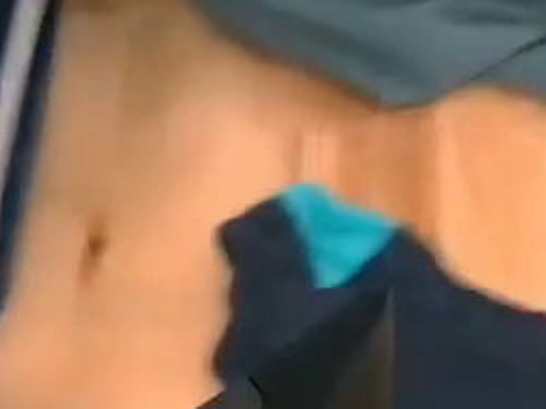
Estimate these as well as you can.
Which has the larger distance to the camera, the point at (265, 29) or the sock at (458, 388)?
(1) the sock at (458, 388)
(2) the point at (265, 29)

2

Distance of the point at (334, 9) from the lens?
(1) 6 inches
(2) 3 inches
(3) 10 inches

3

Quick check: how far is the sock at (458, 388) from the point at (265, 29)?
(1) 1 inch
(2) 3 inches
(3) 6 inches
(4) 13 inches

3

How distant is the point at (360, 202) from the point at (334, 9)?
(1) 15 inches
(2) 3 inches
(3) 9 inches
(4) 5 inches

2

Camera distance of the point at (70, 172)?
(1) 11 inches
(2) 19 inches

1

